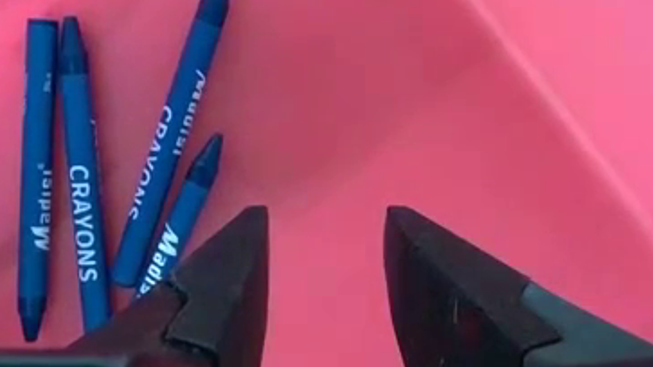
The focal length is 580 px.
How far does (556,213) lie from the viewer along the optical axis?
0.17m

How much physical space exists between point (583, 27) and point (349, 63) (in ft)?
0.21

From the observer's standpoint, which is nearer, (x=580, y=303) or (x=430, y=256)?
(x=430, y=256)

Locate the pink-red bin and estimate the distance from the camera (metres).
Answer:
(513, 76), 0.163 metres

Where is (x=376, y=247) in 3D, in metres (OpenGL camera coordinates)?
(0.014, -0.018, -0.169)

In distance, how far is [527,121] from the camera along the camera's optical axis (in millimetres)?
166

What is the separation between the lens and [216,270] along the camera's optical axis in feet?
0.26

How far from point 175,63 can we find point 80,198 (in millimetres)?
44

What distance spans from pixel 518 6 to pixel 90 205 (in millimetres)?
127

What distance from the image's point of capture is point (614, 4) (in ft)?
0.53

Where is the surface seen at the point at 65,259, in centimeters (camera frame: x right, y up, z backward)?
(-7.3, -2.1, -15.9)

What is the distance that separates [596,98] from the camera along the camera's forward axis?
6.56 inches

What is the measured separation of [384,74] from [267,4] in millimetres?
37

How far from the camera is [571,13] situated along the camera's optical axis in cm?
16.1

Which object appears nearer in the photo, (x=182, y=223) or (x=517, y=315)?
(x=517, y=315)

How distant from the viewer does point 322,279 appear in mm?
169

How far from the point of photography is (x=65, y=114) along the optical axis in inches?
5.78

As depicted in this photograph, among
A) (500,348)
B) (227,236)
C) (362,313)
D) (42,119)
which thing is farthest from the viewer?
(362,313)
